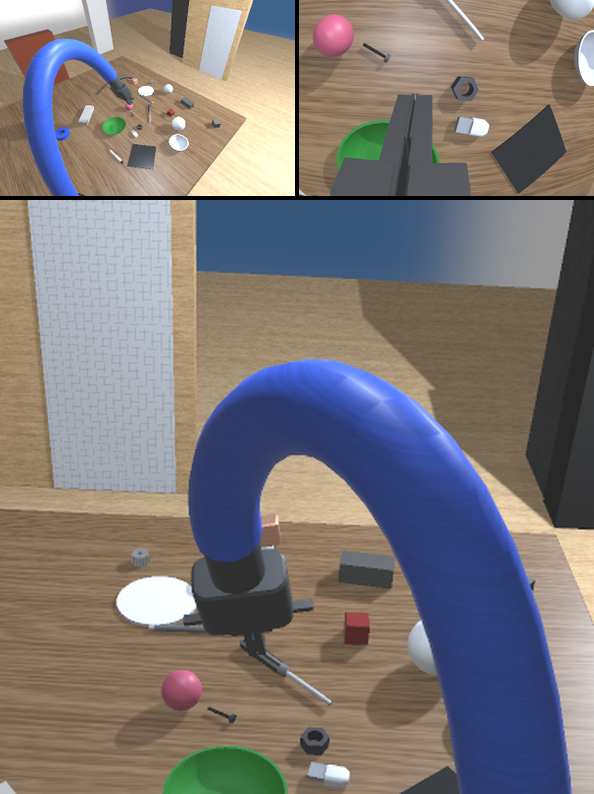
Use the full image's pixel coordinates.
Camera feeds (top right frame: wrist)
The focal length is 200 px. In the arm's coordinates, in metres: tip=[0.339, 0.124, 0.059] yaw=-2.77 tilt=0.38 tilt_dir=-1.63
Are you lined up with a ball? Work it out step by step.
Ball: pixel (333, 35)
Where the gripper would land: (408, 79)
Offset right in the image ≈ -0.072 m
Offset up in the image ≈ 0.045 m
Image right, in the arm's axes = (cos(yaw), sin(yaw)) = (cos(-2.77), sin(-2.77)) = (-0.932, -0.363)
Image up, in the arm's axes = (-sin(yaw), cos(yaw)) = (0.363, -0.932)
Move = offset right · image right + offset up · image up = -0.072 · (-0.932, -0.363) + 0.045 · (0.363, -0.932) = (0.083, -0.016) m
Goal = tip + move = (0.339, 0.124) + (0.083, -0.016) = (0.422, 0.108) m
Distance to move = √(0.083² + (-0.016)²) = 0.085 m
Lined up (within 0.02 m)? 0.085 ≥ 0.02, so no
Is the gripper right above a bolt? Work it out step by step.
Bolt: pixel (378, 52)
Where the gripper would land: (408, 79)
Offset right in the image ≈ -0.034 m
Offset up in the image ≈ 0.029 m
Image right, in the arm's axes = (cos(yaw), sin(yaw)) = (cos(-2.77), sin(-2.77)) = (-0.932, -0.363)
Image up, in the arm's axes = (-sin(yaw), cos(yaw)) = (0.363, -0.932)
Move = offset right · image right + offset up · image up = -0.034 · (-0.932, -0.363) + 0.029 · (0.363, -0.932) = (0.042, -0.015) m
Goal = tip + move = (0.339, 0.124) + (0.042, -0.015) = (0.381, 0.109) m
Distance to move = √(0.042² + (-0.015)²) = 0.045 m
Lined up (within 0.02 m)? 0.045 ≥ 0.02, so no
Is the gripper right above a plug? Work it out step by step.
Plug: pixel (472, 126)
Where the gripper would land: (408, 79)
Offset right in the image ≈ 0.070 m
Offset up in the image ≈ -0.054 m
Image right, in the arm's axes = (cos(yaw), sin(yaw)) = (cos(-2.77), sin(-2.77)) = (-0.932, -0.363)
Image up, in the arm's axes = (-sin(yaw), cos(yaw)) = (0.363, -0.932)
Move = offset right · image right + offset up · image up = 0.070 · (-0.932, -0.363) + (-0.054) · (0.363, -0.932) = (-0.085, 0.025) m
Goal = tip + move = (0.339, 0.124) + (-0.085, 0.025) = (0.254, 0.149) m
Distance to move = √((-0.085)² + 0.025²) = 0.089 m
Lined up (within 0.02 m)? 0.089 ≥ 0.02, so no
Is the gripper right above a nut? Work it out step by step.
Nut: pixel (470, 92)
Where the gripper would land: (408, 79)
Offset right in the image ≈ 0.068 m
Offset up in the image ≈ -0.015 m
Image right, in the arm's axes = (cos(yaw), sin(yaw)) = (cos(-2.77), sin(-2.77)) = (-0.932, -0.363)
Image up, in the arm's axes = (-sin(yaw), cos(yaw)) = (0.363, -0.932)
Move = offset right · image right + offset up · image up = 0.068 · (-0.932, -0.363) + (-0.015) · (0.363, -0.932) = (-0.069, -0.011) m
Goal = tip + move = (0.339, 0.124) + (-0.069, -0.011) = (0.270, 0.113) m
Distance to move = √((-0.069)² + (-0.011)²) = 0.070 m
Lined up (within 0.02 m)? 0.070 ≥ 0.02, so no
